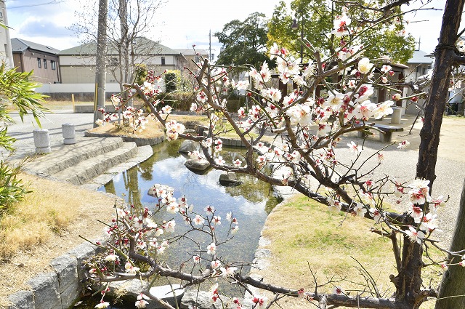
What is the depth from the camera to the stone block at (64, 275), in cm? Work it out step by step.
Opposite edges: (65, 255), (75, 288)
True span across the view ≈ 35.6 cm
Apparent span = √((75 - 65)² + (288 - 255)²) = 34 px
Focal length ≈ 310 px
Depth = focal length × true span / apparent span = 310 × 35.6 / 34 = 324.6 cm
